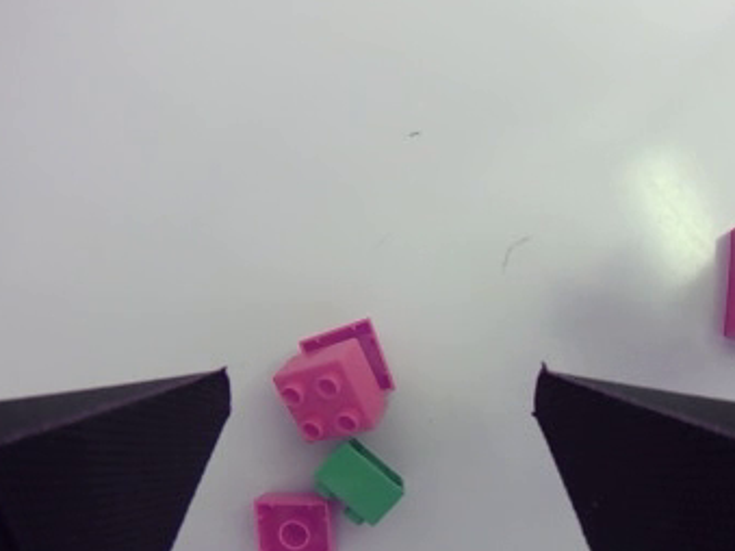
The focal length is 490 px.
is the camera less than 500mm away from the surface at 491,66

yes

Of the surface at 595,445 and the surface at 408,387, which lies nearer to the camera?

the surface at 595,445

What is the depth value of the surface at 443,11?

about 267mm

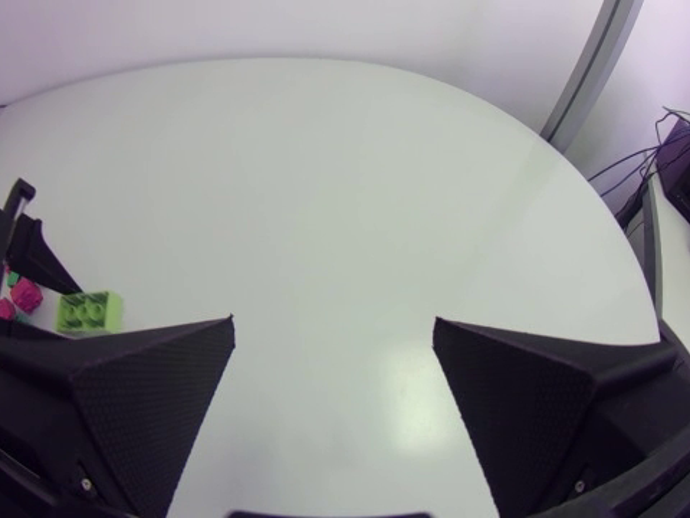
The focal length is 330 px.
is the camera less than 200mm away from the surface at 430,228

no

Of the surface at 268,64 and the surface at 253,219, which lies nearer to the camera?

the surface at 253,219

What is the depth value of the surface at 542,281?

about 348mm

